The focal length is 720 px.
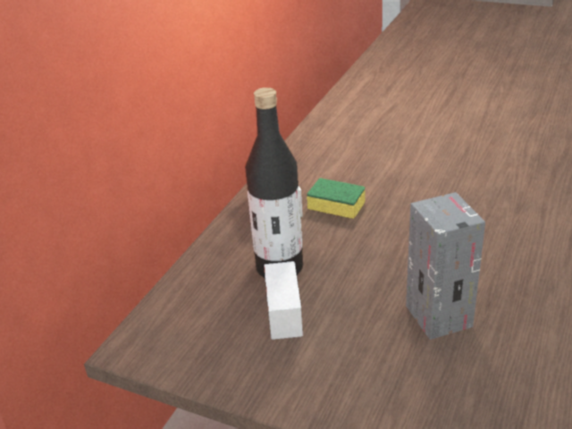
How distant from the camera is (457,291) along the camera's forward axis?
95.6 cm

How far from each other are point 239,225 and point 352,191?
20.4 centimetres

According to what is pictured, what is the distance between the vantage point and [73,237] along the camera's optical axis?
49.71 inches

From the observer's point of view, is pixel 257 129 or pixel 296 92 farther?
pixel 296 92

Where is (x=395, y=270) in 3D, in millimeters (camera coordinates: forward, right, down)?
(1119, 171, 87)

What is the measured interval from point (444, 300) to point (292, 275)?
219 millimetres

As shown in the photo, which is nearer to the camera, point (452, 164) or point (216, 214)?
point (452, 164)

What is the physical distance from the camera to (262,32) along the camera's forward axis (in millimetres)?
1775

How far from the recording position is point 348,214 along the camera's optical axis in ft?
4.062

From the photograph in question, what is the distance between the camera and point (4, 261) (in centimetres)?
112.1

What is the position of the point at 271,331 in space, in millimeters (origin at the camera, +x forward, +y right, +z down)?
(1002, -21, 163)

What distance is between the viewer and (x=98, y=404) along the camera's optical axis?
143.4 centimetres

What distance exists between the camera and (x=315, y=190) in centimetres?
125.9

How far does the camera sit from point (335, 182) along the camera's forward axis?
127.7cm

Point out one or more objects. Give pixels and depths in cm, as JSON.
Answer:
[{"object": "box", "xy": [443, 264], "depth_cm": 92.0}, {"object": "sponge", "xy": [336, 197], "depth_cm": 123.6}, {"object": "bottle", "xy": [273, 190], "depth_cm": 102.1}]

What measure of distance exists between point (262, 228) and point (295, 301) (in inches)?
5.22

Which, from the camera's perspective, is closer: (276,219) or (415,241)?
(415,241)

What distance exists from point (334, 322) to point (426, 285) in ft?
0.498
